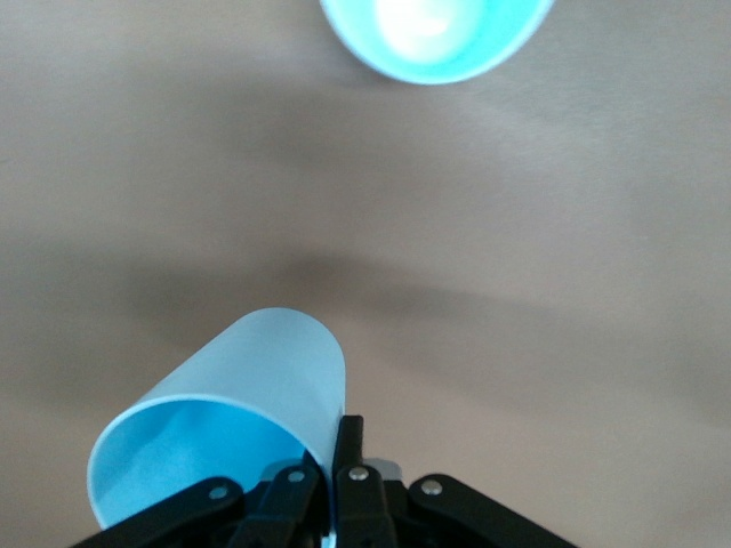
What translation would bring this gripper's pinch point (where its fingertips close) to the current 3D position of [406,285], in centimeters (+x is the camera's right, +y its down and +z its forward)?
(3.3, -5.4, 9.9)

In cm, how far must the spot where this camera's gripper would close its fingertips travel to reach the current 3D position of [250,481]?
4.7

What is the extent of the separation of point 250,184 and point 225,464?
0.147m

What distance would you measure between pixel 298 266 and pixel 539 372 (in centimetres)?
16.3

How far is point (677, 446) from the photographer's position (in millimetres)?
283

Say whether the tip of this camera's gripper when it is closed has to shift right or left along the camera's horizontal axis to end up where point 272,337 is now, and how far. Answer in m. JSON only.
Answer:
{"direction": "left", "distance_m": 0.024}

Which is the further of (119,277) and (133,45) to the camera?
(119,277)

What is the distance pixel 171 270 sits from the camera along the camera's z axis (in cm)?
27.5

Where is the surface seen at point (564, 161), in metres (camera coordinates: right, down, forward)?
(0.102, -0.060, 0.229)

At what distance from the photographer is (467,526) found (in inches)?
3.71

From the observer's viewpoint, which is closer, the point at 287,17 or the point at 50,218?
the point at 287,17

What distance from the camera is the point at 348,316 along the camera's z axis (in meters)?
0.274

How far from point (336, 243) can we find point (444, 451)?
16.3 centimetres

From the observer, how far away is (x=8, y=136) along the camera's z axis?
25.4 centimetres

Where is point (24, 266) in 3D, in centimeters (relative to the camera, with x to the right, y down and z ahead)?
(-22.4, -0.6, 28.5)

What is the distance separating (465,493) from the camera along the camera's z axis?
106mm

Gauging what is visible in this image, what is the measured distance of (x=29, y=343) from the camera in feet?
1.007

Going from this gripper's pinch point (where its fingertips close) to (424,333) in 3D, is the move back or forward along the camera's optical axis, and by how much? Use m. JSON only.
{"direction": "forward", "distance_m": 0.109}

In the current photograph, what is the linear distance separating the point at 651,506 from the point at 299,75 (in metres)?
0.358

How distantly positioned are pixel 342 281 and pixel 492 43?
0.485 ft

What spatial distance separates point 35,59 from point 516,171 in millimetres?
266

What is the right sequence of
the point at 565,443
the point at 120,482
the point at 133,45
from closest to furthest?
1. the point at 120,482
2. the point at 133,45
3. the point at 565,443

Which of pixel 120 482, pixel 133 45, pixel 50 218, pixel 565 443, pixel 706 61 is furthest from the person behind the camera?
pixel 565 443

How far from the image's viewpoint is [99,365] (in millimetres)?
308

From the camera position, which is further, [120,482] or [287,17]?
[287,17]

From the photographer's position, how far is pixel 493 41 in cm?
17.8

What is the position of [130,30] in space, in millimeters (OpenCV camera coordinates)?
(-123, -128, 227)
